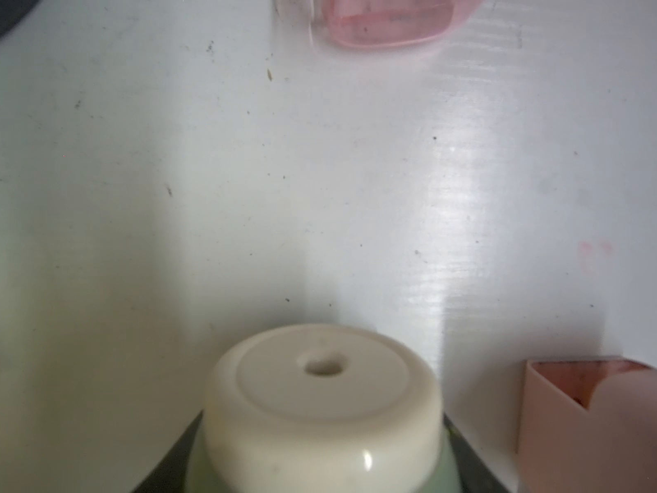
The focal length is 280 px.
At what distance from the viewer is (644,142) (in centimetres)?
11.3

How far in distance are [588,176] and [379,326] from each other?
102 mm

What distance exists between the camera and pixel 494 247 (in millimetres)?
115

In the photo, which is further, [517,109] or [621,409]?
[517,109]

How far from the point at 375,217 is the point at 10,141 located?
14.1cm

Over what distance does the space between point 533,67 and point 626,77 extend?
38mm

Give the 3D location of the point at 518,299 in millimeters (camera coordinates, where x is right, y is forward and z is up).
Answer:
(80, 118, -21)

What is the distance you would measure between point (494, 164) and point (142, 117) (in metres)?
0.137

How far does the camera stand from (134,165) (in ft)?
0.340

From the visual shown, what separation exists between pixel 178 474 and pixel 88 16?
0.141 meters

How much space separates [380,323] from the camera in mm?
116

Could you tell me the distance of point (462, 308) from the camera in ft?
0.385

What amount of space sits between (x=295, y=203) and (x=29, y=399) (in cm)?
13.8

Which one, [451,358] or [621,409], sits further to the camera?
[451,358]

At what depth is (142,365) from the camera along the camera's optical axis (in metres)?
0.114

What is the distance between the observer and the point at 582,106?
11.0 cm

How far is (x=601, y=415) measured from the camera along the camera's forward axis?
8.8cm

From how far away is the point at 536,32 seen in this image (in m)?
0.105

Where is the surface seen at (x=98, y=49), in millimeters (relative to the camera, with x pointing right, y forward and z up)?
(-84, 98, 67)

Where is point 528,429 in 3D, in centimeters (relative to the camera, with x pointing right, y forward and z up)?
(8.5, 11.8, -7.3)
